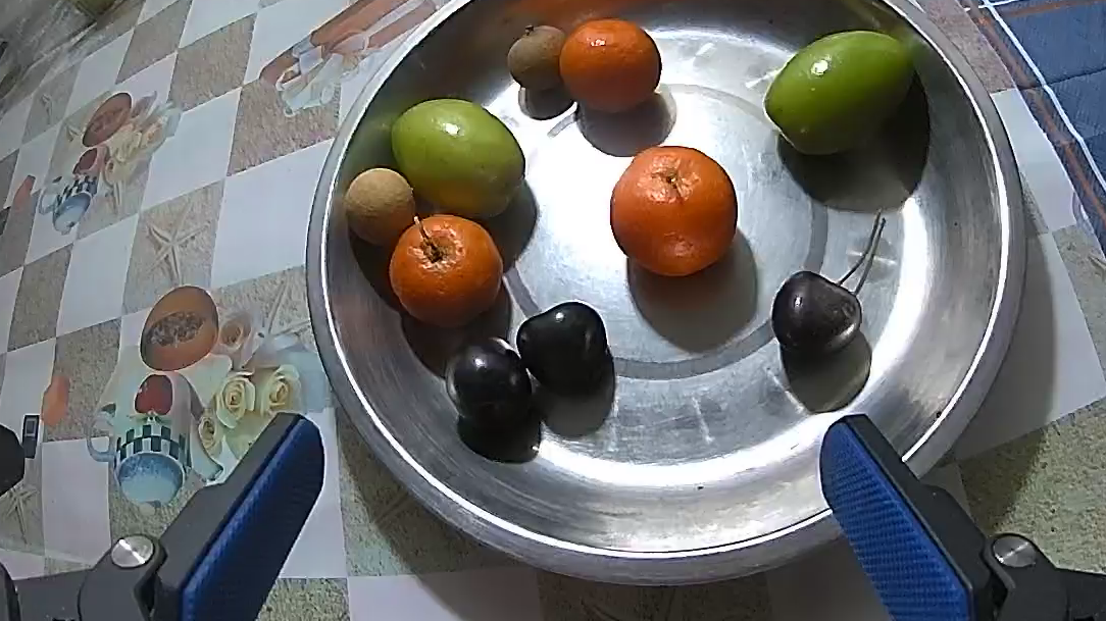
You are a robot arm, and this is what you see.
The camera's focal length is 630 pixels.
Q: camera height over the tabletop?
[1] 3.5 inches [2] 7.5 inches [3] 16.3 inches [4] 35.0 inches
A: [2] 7.5 inches
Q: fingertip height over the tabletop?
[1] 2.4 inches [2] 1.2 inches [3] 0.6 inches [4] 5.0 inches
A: [1] 2.4 inches
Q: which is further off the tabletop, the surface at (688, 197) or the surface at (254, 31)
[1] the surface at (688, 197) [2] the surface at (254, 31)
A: [1] the surface at (688, 197)
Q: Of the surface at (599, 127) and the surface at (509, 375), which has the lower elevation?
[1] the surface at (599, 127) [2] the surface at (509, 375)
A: [1] the surface at (599, 127)
